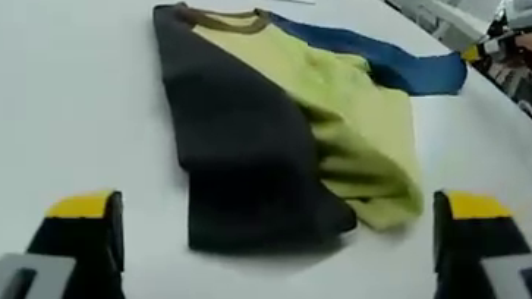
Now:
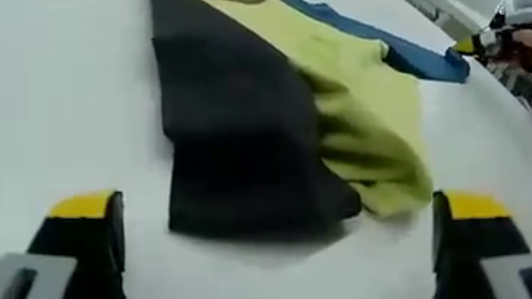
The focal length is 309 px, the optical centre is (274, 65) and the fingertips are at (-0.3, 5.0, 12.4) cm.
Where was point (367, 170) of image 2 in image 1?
[362, 188]
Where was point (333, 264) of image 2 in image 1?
[333, 274]
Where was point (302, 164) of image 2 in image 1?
[302, 186]
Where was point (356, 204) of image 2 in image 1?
[352, 221]
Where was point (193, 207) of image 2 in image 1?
[206, 228]
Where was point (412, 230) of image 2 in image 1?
[408, 239]
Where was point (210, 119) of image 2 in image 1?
[216, 147]
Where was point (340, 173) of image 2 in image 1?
[338, 192]
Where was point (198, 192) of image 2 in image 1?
[210, 214]
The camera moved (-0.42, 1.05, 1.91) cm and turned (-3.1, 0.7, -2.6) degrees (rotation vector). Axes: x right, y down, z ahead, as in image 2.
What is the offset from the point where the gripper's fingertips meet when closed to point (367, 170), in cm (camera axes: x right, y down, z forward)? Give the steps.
Same point in image 1: (362, 188)
Lens distortion: too large to triangulate
Depth ≈ 19.0 cm
Right of the camera ≈ 6.1 cm
Down from the camera ≈ 7.0 cm
Offset = (right, down, depth) − fingertips = (6.1, 7.0, 19.0) − (-0.3, 5.0, 12.4) = (6.4, 2.0, 6.6) cm
Between the fingers? no
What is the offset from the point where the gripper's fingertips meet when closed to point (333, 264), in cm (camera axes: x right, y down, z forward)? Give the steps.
Same point in image 1: (333, 274)
Lens distortion: noticeable, but triangulation still works here
With the camera's turn undone = (333, 274) rotated by (3.1, -0.7, 2.6) degrees = (318, 252)
Disparity in x = 318 − 333 = -15 px
Pixels from centre = 318 − 274 = 44 px
Depth = (focal length × move right − pixels from centre × move ahead) ÷ disparity = (309 × (-0.42) − 44 × 1.91) ÷ (-15) = (-129.78 − 84.04) ÷ (-15) = -213.82 ÷ (-15) = 14.3 cm
Right of the camera ≈ 3.2 cm
Down from the camera ≈ 11.0 cm
Offset = (right, down, depth) − fingertips = (3.2, 11.0, 14.3) − (-0.3, 5.0, 12.4) = (3.5, 6.0, 1.9) cm
Between the fingers? no
